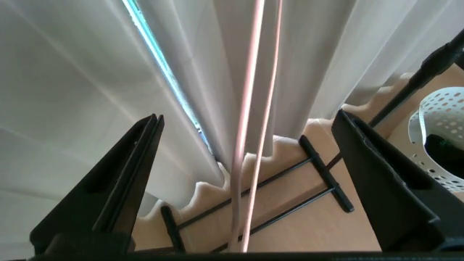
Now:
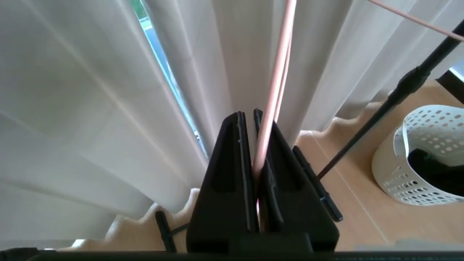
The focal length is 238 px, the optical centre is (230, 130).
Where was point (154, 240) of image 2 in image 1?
[161, 236]
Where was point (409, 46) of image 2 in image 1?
[427, 24]
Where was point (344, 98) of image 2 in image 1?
[354, 83]
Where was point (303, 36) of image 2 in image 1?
[311, 16]
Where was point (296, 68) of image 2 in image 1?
[303, 52]
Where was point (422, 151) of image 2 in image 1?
[438, 137]
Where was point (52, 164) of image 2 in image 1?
[45, 166]
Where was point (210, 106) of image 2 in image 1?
[211, 97]
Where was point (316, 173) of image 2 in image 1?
[325, 163]
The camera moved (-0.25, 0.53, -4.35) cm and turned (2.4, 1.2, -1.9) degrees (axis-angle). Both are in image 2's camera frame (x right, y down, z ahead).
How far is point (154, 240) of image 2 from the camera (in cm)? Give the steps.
Match in image 1: (161, 236)
Lens distortion: small
Without the rotation = (161, 236) rotated by (-2.4, -1.2, 1.9) degrees = (150, 246)
Disparity in y = 246 - 240 = 6 px, too small to triangulate
Estimated depth ~ 110.0 cm
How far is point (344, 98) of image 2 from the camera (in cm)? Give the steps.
Match in image 1: (354, 83)
Lens distortion: small
Without the rotation = (354, 83) rotated by (-2.4, -1.2, 1.9) degrees = (348, 98)
Disparity in x = 348 - 344 = 4 px, too small to triangulate
Estimated depth ~ 97.3 cm
